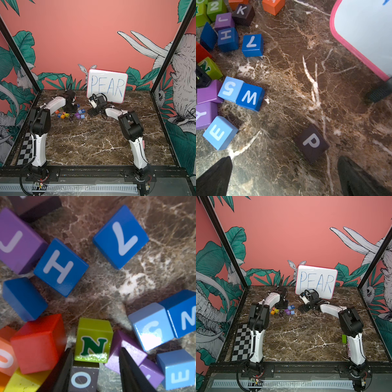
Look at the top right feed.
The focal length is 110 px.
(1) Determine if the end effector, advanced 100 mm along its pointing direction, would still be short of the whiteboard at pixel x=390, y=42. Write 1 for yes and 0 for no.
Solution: 0
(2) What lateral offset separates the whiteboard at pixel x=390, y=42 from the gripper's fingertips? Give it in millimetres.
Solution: right by 111 mm
